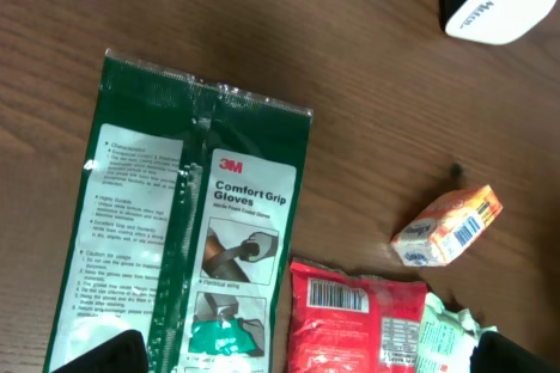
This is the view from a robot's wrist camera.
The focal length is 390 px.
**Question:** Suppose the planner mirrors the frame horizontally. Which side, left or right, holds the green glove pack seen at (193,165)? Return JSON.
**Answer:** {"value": "right"}

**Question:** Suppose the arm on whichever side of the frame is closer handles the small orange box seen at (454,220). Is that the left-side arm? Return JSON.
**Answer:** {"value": "no"}

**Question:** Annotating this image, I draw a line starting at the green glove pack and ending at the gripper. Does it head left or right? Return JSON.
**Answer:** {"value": "right"}

